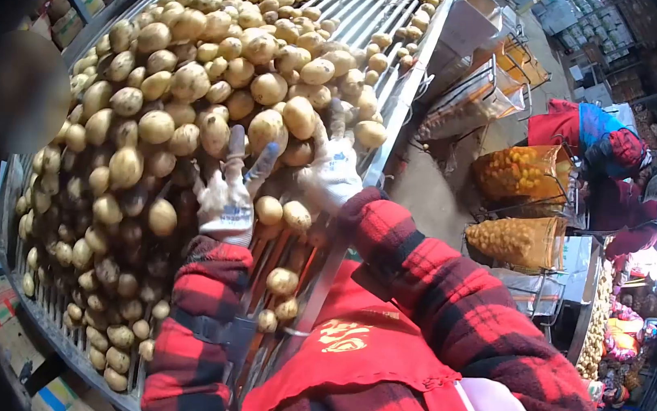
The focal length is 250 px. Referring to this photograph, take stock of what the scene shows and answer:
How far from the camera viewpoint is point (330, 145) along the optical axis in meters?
0.366

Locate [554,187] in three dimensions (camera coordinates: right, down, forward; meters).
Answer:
(1.453, -0.134, 1.120)

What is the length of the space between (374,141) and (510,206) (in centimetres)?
160.1

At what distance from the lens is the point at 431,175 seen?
4.890ft

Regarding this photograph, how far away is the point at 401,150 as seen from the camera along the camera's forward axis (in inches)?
58.12

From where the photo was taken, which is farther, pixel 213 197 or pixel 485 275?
pixel 213 197

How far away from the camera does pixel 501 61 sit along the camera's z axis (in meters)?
1.832

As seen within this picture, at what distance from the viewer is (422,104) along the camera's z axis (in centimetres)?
144.9

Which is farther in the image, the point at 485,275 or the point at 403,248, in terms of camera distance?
the point at 403,248

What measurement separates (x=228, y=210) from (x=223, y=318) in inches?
5.70

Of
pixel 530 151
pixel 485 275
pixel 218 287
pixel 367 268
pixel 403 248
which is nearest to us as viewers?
pixel 485 275

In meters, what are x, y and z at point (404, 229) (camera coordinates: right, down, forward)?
(0.103, 0.033, 0.325)

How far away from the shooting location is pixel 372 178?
1.378 feet

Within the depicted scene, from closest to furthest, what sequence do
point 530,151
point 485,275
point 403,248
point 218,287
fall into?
point 485,275 → point 218,287 → point 403,248 → point 530,151

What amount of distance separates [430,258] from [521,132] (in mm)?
2805

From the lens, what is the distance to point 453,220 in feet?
5.025

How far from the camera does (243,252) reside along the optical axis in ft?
1.052

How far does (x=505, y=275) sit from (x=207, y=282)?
4.453ft

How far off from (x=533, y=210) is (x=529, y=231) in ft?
1.499

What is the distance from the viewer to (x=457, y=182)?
61.62 inches

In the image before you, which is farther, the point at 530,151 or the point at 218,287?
the point at 530,151

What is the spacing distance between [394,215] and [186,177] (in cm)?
29.4

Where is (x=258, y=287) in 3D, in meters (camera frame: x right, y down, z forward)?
(-0.125, 0.142, 0.412)
